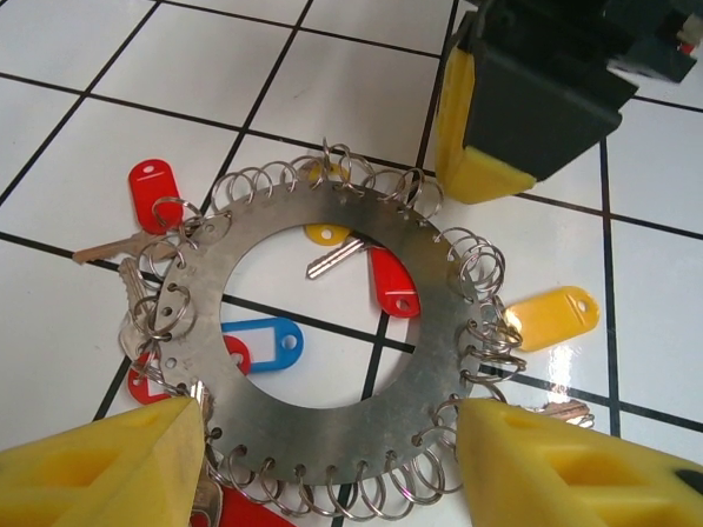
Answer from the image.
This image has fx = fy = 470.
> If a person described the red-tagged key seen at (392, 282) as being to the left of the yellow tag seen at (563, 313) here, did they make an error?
no
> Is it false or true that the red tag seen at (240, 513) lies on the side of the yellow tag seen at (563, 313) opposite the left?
false
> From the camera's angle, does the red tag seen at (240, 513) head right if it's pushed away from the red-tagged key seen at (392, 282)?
no
